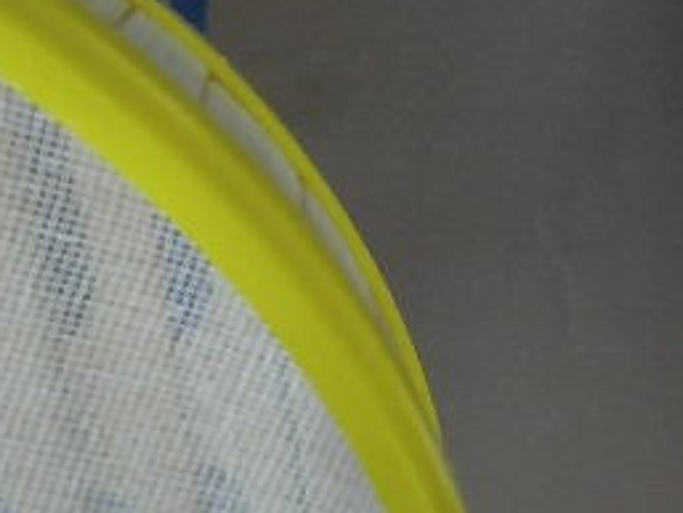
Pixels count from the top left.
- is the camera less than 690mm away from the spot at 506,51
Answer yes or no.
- Yes.
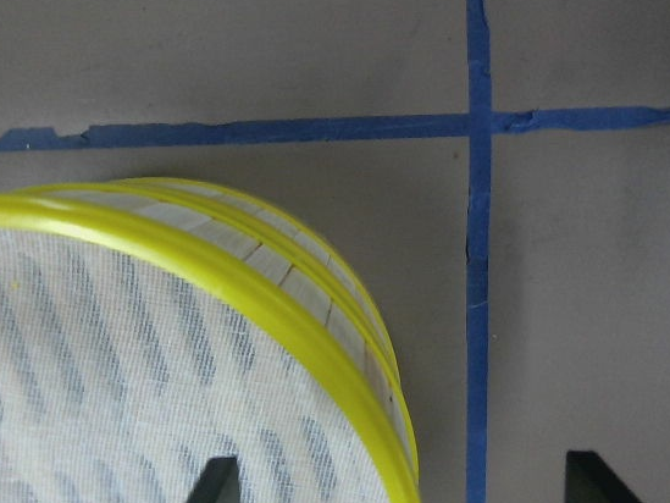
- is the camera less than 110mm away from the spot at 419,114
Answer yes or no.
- No.
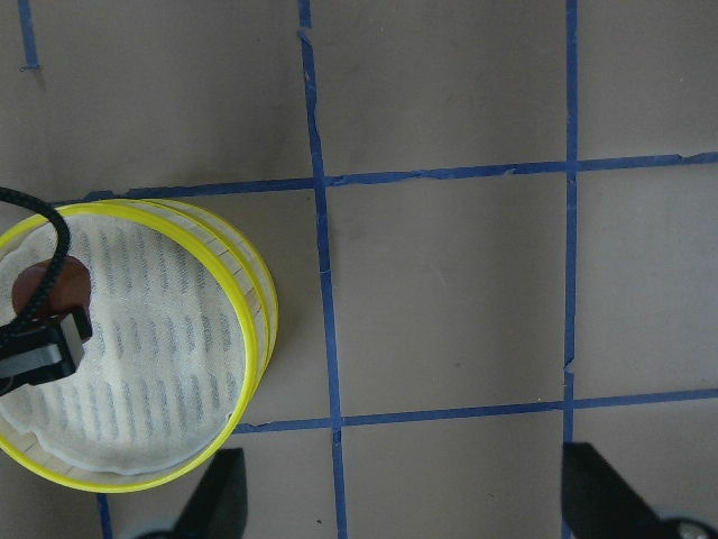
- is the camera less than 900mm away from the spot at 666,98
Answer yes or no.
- Yes.
